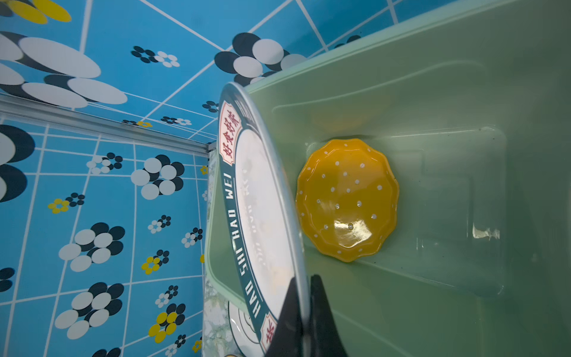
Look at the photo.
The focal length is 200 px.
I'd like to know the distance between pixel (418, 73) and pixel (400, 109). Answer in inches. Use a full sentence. The real-world distance between pixel (418, 73) and pixel (400, 109) is approximately 2.8 inches.
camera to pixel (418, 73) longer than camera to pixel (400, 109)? Nope
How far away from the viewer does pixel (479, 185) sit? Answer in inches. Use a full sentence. From the lens, pixel (479, 185) is about 10.2 inches away.
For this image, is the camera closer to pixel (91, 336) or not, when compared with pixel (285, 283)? Nope
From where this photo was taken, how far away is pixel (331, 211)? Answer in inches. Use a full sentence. The photo places pixel (331, 211) at a depth of 13.6 inches.
